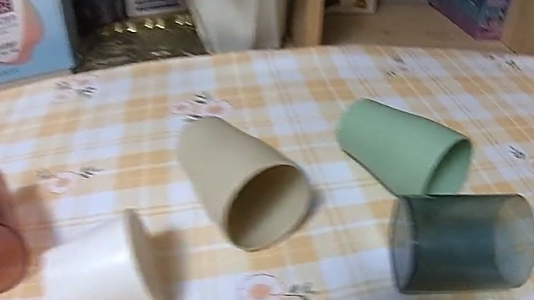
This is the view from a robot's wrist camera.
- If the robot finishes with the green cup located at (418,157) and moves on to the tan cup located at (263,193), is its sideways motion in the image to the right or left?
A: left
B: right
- A
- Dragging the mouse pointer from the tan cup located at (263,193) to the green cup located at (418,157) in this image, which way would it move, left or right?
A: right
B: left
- A
